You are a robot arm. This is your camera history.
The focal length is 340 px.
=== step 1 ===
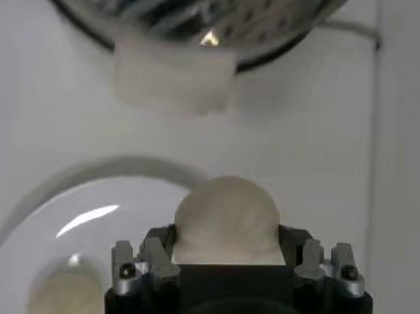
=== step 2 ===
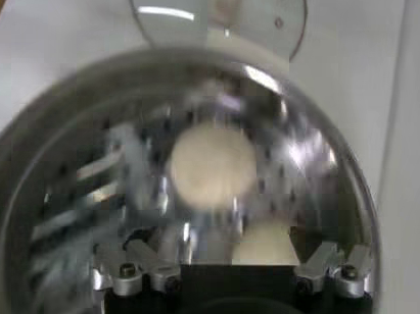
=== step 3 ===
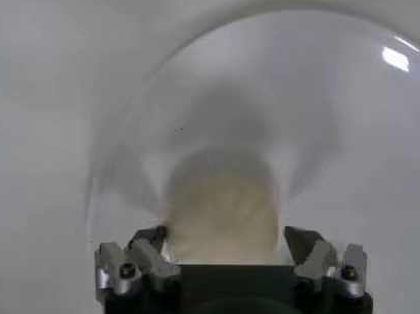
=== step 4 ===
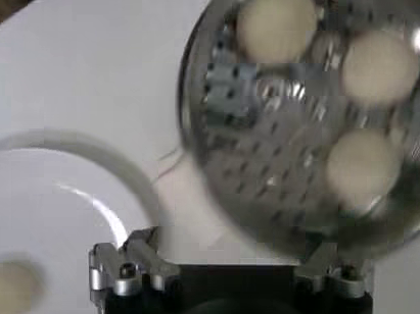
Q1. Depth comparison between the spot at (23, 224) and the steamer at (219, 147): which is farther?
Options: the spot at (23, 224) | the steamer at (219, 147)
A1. the spot at (23, 224)

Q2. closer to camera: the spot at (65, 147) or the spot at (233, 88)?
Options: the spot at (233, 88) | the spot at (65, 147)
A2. the spot at (233, 88)

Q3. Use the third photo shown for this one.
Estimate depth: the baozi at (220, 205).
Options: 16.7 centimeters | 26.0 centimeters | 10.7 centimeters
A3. 26.0 centimeters

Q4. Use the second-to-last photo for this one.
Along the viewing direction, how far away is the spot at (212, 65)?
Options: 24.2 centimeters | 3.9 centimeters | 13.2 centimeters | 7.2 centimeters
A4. 24.2 centimeters

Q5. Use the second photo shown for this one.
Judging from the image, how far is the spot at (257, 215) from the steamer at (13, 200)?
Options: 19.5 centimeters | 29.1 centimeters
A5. 19.5 centimeters

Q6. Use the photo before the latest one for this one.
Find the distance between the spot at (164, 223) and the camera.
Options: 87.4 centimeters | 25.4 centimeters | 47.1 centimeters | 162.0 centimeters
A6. 25.4 centimeters

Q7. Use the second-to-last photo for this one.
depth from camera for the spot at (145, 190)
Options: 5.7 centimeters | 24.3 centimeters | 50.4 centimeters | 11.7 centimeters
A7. 24.3 centimeters

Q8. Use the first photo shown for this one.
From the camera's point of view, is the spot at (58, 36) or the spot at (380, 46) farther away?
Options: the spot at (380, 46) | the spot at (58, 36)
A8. the spot at (380, 46)

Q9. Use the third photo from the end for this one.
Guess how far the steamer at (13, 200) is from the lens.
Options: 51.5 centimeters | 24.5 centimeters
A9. 24.5 centimeters

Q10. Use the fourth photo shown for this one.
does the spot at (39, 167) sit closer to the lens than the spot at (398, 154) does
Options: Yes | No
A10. No

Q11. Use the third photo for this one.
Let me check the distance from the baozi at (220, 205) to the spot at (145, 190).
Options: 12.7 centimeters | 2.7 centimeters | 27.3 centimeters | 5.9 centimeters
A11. 5.9 centimeters

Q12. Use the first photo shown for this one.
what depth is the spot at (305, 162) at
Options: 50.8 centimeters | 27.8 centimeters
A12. 50.8 centimeters

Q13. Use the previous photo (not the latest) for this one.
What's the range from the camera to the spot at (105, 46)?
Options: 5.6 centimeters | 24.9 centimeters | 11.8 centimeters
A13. 24.9 centimeters

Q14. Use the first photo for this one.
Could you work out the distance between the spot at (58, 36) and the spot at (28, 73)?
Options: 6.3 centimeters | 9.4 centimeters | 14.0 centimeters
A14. 6.3 centimeters

